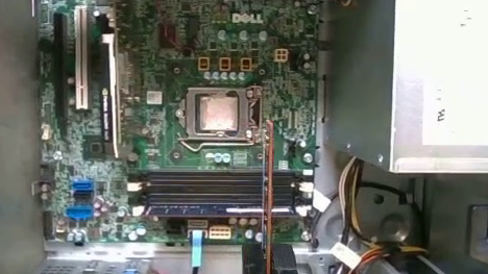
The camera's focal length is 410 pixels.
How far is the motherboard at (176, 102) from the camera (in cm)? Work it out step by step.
Physical size: about 24.3 cm
Edges: (40, 100), (315, 106)
Size in the image = sqrt((315 - 40)^2 + (106 - 100)^2) = 275 px
Distance = focal length * physical size / size in the image = 410 * 24.3 / 275 = 36.2 cm
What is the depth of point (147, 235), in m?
0.376
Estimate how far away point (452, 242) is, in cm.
33.1
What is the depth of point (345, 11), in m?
0.318
